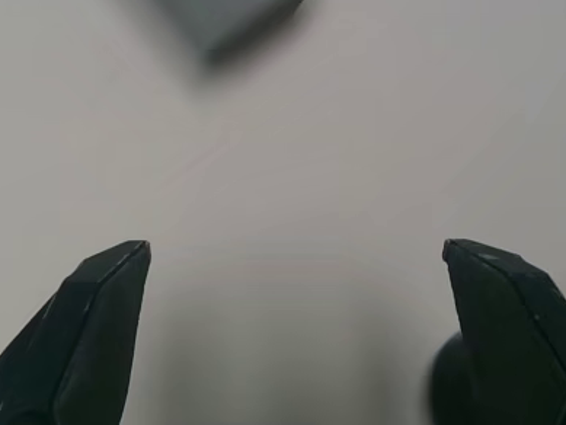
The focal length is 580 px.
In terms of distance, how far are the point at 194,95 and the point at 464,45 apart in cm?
12.7

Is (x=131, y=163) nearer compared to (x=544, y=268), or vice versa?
(x=131, y=163)

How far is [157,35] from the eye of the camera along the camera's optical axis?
0.706 feet

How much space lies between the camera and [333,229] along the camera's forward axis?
226 millimetres

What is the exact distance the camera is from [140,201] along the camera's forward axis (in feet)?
0.667

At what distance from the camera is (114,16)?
0.694ft

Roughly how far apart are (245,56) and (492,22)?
121 millimetres

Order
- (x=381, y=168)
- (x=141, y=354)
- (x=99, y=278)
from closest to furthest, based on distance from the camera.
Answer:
1. (x=99, y=278)
2. (x=141, y=354)
3. (x=381, y=168)

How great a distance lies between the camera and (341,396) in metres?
0.215

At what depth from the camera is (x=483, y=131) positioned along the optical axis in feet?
0.841

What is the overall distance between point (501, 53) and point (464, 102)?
0.110 ft

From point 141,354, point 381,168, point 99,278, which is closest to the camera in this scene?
point 99,278

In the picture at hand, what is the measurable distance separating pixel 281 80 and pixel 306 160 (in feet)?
0.111

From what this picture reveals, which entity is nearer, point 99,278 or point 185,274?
point 99,278

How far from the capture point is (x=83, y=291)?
9.4 centimetres

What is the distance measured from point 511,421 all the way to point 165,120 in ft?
0.516

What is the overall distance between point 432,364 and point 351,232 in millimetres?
61

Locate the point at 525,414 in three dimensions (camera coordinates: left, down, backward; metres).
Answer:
(-0.037, 0.031, -0.091)

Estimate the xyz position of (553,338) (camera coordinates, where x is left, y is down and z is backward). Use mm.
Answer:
(-40, 19, -87)

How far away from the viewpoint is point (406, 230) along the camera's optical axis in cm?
23.6

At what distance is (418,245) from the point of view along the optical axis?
0.774ft

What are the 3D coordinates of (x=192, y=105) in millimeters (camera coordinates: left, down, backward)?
(34, -41, -216)
